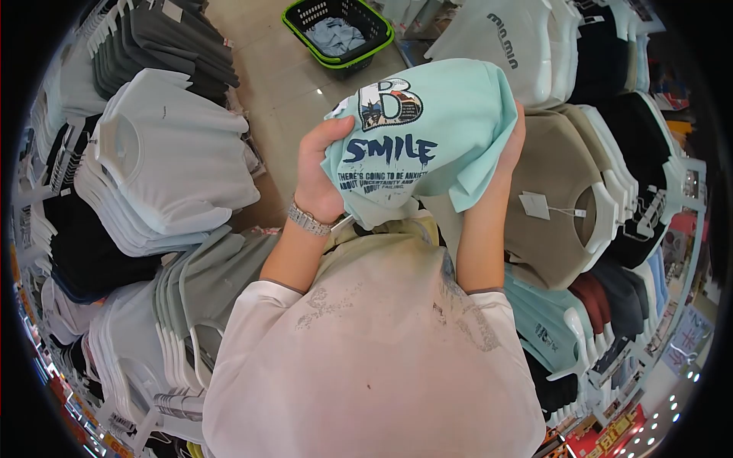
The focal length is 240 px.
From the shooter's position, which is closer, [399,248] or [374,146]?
[374,146]

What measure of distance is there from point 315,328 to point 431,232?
14.68 inches

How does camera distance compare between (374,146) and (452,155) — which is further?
(452,155)

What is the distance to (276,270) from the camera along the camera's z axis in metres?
0.316

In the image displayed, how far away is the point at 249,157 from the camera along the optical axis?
1.118 metres

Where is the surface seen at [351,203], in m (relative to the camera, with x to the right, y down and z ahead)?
(-0.015, -0.024, 0.213)

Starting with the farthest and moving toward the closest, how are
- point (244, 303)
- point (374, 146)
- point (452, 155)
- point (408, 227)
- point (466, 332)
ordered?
point (408, 227)
point (244, 303)
point (466, 332)
point (452, 155)
point (374, 146)

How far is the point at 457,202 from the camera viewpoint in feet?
0.859

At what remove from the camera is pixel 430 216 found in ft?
1.838

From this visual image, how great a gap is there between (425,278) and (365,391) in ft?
0.640

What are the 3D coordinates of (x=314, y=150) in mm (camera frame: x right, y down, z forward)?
(-49, -72, 199)

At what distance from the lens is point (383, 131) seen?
0.169m

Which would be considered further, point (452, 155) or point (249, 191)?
point (249, 191)

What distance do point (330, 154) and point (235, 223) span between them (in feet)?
6.676

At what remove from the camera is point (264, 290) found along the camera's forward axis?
320 millimetres

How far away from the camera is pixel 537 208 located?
1.750ft

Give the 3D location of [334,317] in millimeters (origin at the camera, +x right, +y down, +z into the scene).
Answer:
(-37, 95, 242)

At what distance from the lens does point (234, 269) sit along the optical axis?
571 millimetres

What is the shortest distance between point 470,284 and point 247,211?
196.9cm

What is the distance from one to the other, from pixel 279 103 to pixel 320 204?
1.353m

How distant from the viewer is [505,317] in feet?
0.962

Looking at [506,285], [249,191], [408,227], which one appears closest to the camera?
[408,227]

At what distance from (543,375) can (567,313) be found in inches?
19.94
